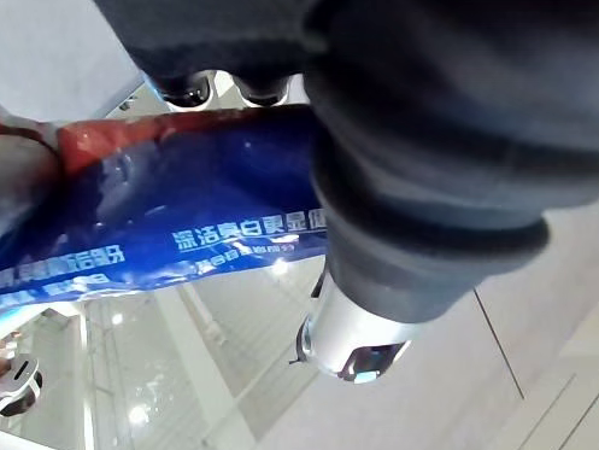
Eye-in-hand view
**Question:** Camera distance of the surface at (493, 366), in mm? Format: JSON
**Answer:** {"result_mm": 1032}

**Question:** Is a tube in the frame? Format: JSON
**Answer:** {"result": true}

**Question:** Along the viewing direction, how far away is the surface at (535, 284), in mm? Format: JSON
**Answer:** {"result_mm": 979}

